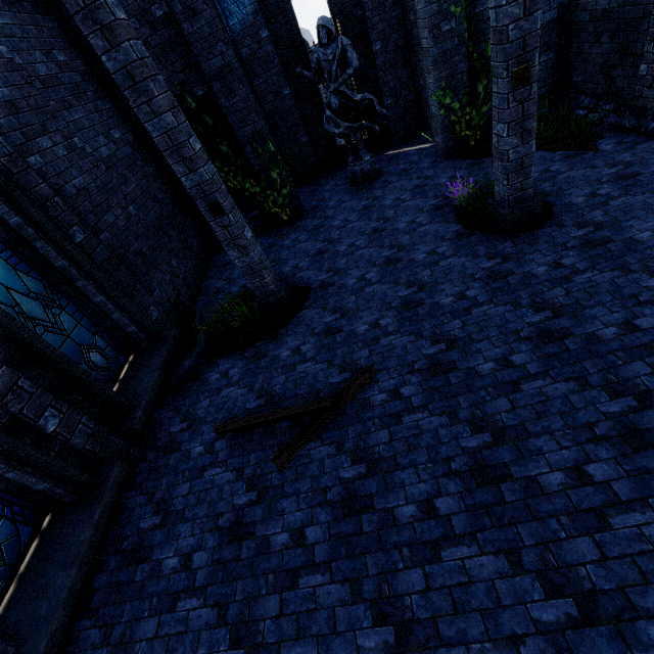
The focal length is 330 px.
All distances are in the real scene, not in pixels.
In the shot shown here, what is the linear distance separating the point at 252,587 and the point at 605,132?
35.6 ft

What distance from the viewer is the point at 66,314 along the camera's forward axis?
5.60 m

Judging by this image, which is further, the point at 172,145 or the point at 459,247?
the point at 459,247

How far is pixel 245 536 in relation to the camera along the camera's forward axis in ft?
13.0

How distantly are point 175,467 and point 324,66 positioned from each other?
10.2 metres

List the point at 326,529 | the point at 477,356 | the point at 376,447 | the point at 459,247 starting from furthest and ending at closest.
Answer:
1. the point at 459,247
2. the point at 477,356
3. the point at 376,447
4. the point at 326,529

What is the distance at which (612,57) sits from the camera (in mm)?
7070

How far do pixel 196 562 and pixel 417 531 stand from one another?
268 cm

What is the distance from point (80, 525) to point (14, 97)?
272 inches

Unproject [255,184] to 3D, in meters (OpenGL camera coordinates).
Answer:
(-2.11, 4.24, -9.73)

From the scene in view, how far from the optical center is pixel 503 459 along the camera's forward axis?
11.6ft

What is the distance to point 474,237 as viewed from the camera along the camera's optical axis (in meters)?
6.45

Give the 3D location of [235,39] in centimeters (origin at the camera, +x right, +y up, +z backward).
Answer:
(-271, 854, -970)

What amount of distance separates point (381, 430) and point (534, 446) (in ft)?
5.59

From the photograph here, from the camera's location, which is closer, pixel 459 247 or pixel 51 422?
pixel 51 422

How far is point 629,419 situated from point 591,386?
1.52 feet

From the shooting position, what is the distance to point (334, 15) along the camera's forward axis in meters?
9.88

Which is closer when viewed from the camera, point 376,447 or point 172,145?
point 376,447

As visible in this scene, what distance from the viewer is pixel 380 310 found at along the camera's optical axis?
5.95 meters

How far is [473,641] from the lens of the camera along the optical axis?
269cm

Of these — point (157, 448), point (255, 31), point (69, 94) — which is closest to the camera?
point (157, 448)

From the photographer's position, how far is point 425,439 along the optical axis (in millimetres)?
3992

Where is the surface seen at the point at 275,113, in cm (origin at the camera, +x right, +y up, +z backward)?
(-173, 715, -1098)
